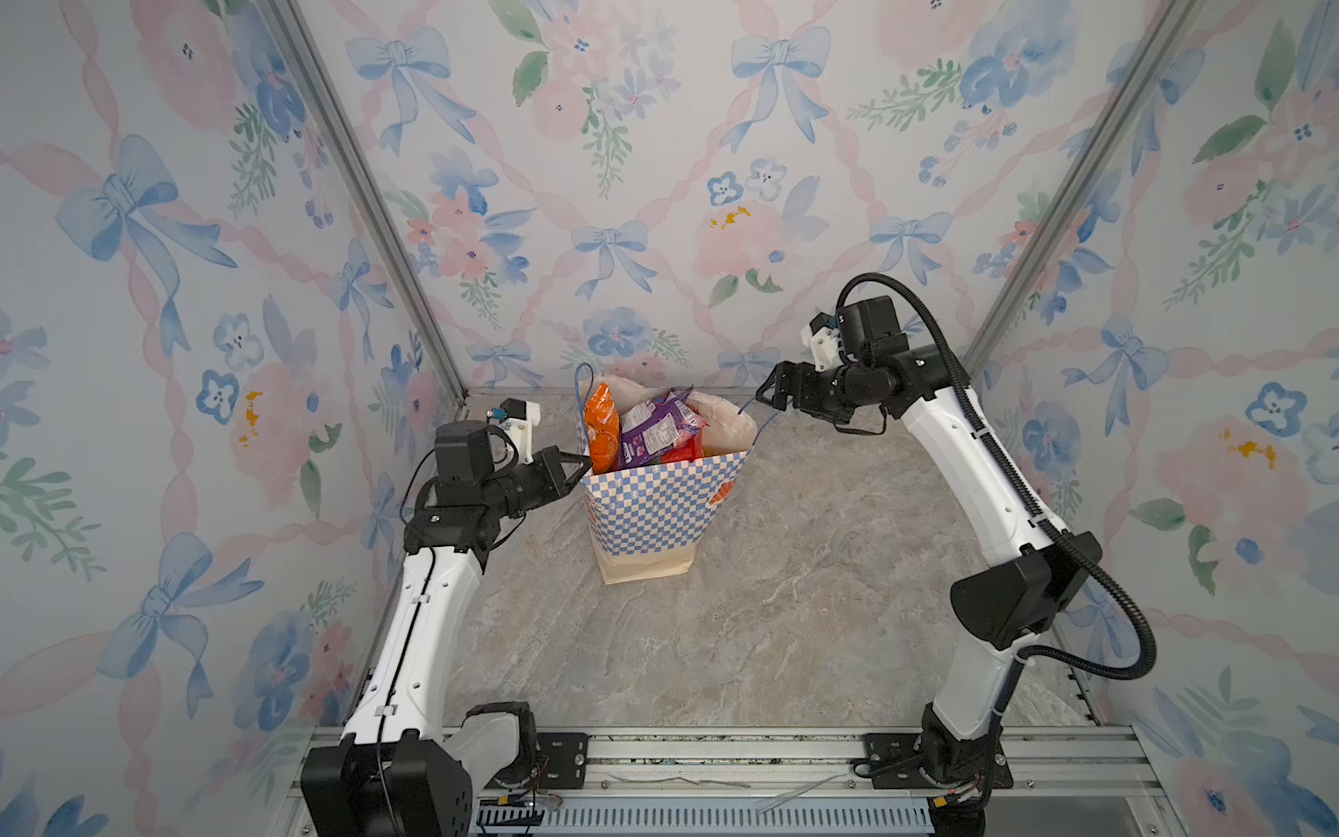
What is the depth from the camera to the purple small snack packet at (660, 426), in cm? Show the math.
Real size ≈ 14.0 cm
Opposite edges: (622, 444), (699, 409)
Size in pixels = √((699 - 622)² + (444 - 409)²) = 85 px
Focal length ≈ 520 px
Distance from the camera = focal length × real size / size in pixels = 520 × 14.0 / 85 = 85.6 cm
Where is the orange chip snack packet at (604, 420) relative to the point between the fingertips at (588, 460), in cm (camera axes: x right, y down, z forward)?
1.1, -6.2, 7.8
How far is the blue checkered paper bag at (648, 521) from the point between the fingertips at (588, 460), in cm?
13.8
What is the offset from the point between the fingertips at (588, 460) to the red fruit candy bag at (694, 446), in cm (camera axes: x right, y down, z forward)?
15.6, -1.9, 3.8
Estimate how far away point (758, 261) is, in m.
1.027
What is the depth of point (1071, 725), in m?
0.795
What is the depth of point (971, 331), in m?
1.137
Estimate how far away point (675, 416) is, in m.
0.816
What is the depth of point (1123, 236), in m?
0.810
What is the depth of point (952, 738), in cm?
64.4
